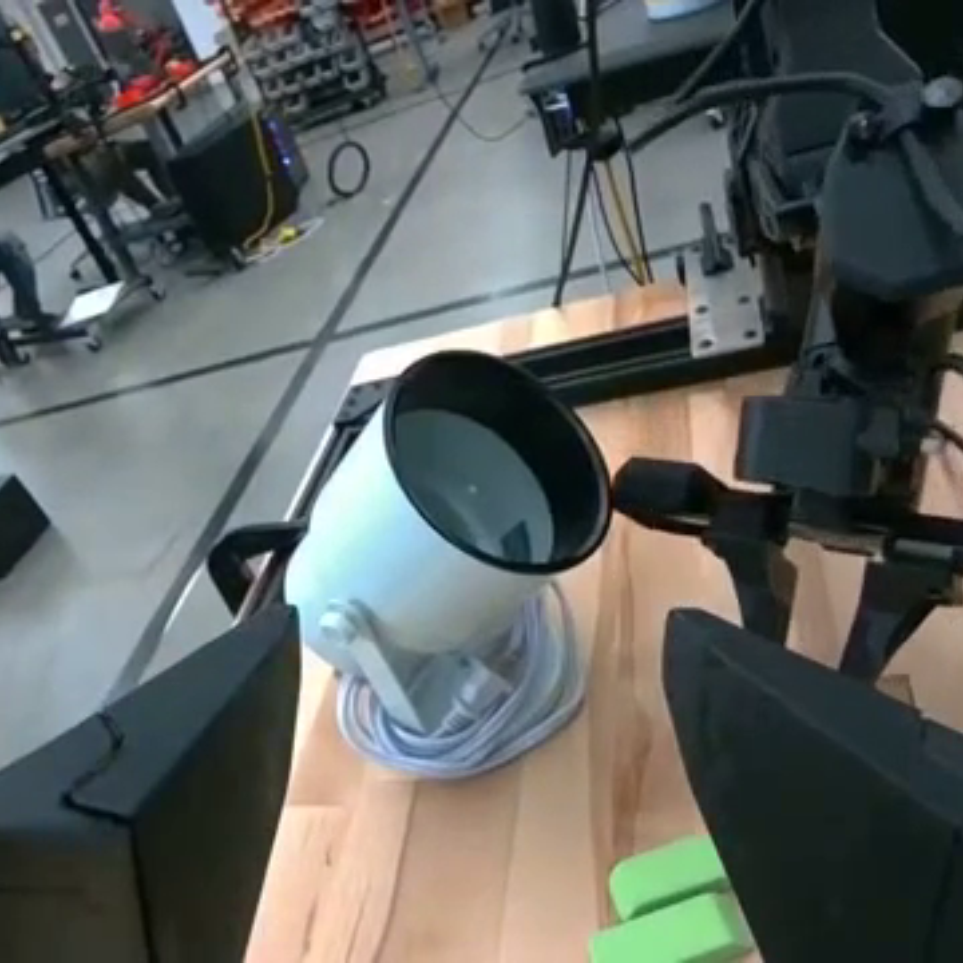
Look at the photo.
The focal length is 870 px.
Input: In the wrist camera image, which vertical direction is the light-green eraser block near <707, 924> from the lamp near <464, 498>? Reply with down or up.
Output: down
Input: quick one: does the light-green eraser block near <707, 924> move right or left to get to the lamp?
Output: left
